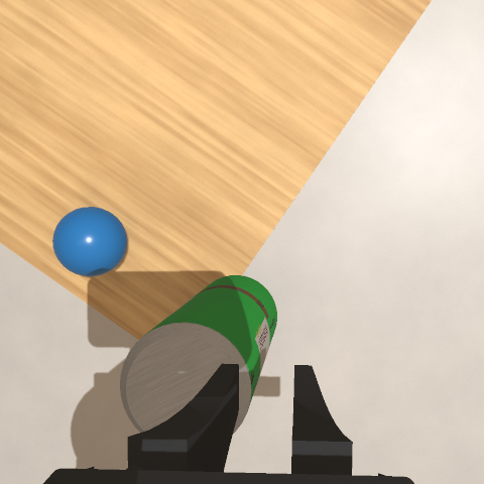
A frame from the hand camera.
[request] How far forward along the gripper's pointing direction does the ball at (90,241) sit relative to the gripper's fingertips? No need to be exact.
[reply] 12cm.
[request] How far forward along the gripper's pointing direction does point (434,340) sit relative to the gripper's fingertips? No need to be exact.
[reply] 15cm.
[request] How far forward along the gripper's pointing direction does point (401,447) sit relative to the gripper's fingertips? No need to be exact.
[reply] 16cm.
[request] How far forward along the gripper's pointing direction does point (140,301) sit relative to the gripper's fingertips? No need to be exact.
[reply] 16cm.
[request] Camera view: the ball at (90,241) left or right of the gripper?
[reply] Looks like left.
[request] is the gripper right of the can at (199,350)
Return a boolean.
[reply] true
